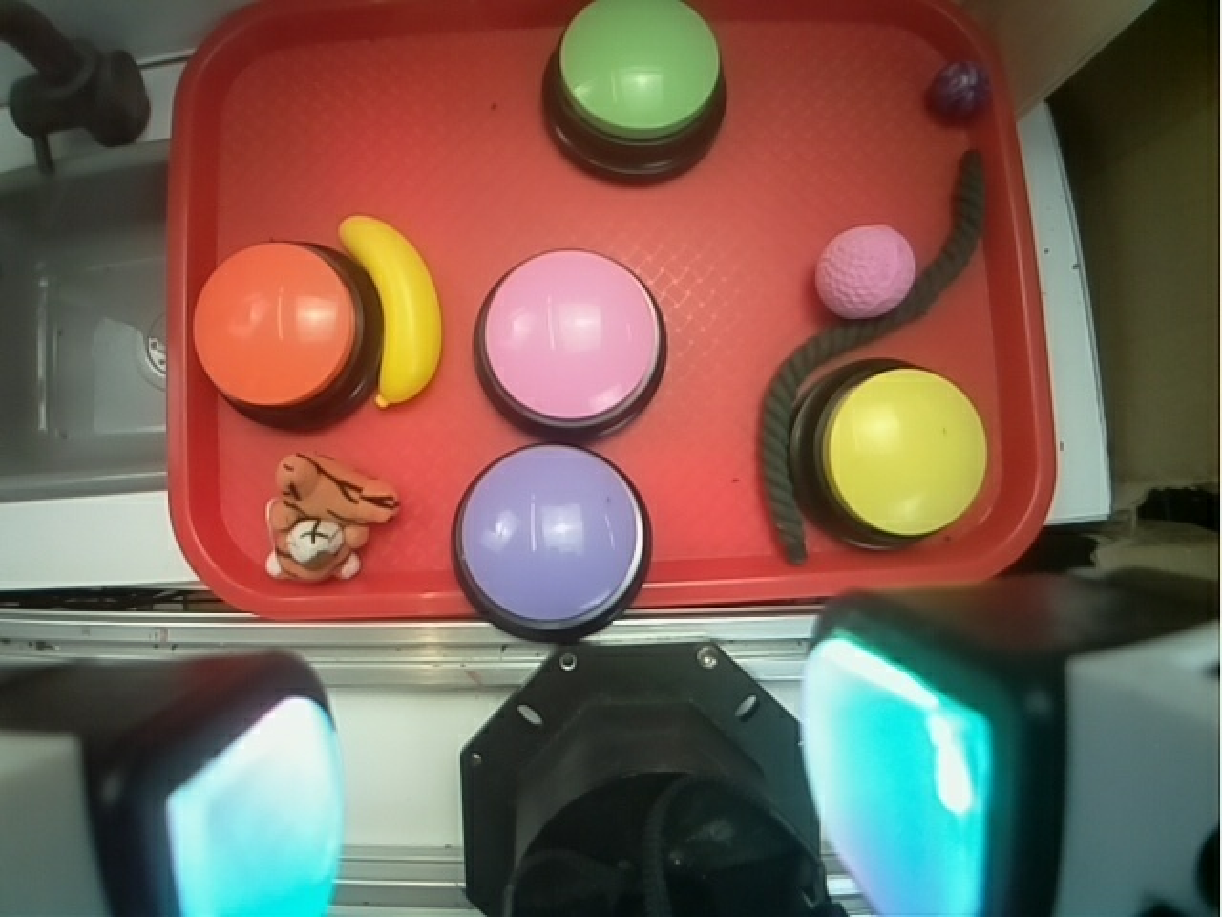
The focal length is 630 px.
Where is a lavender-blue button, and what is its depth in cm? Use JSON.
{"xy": [548, 537], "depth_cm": 25.4}
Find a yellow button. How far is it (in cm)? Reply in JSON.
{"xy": [904, 447], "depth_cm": 25.7}
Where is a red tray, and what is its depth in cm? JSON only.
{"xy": [230, 132], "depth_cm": 29.9}
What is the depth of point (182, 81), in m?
0.291
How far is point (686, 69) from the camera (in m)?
0.270
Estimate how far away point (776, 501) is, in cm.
28.5
